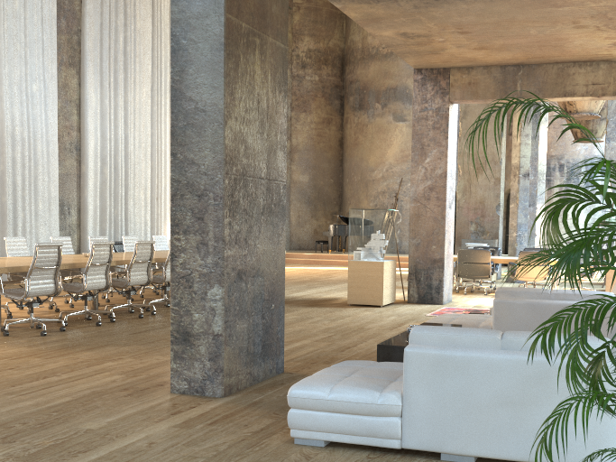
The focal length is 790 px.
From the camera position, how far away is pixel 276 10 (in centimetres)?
659

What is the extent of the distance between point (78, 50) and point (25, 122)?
257cm

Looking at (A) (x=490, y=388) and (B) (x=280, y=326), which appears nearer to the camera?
(A) (x=490, y=388)

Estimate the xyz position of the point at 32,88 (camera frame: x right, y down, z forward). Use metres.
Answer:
(-5.40, -2.77, 16.36)

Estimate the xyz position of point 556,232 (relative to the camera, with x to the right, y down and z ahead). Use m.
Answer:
(1.03, 0.00, 3.25)

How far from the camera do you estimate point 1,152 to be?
15.5m

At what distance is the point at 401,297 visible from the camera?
14.3 meters

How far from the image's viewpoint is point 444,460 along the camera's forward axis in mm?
4249

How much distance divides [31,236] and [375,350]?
33.8ft

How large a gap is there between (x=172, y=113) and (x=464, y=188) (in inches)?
578

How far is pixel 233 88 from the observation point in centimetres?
591

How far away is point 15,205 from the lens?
625 inches

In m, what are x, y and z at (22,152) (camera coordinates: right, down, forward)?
(-5.52, -1.49, 16.04)

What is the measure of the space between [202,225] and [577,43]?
7.27 meters

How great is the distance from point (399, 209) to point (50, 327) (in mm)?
18590

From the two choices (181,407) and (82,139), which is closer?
(181,407)

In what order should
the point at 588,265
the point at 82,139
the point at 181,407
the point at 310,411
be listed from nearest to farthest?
the point at 588,265
the point at 310,411
the point at 181,407
the point at 82,139

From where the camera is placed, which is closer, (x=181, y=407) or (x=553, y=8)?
(x=181, y=407)

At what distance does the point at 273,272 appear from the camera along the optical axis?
21.7 ft

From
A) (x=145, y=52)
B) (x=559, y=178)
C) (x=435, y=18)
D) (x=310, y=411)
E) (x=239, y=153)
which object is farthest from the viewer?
(x=559, y=178)

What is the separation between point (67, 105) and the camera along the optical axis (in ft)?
57.6

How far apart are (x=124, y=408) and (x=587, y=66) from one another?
31.0 feet

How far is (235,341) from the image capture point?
599 centimetres
